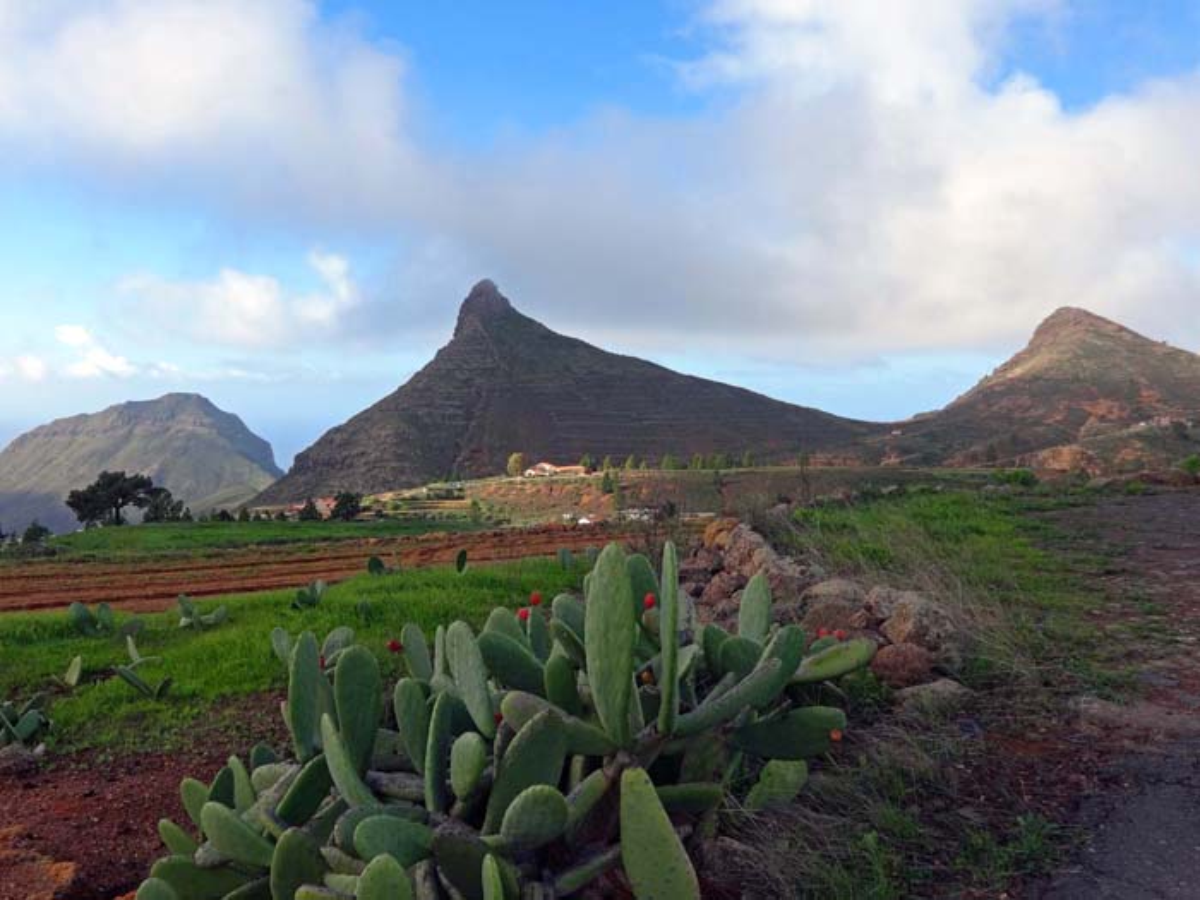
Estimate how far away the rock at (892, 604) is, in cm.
523.0
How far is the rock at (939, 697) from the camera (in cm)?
396.1
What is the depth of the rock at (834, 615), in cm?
493.8
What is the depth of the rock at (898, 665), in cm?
428.9
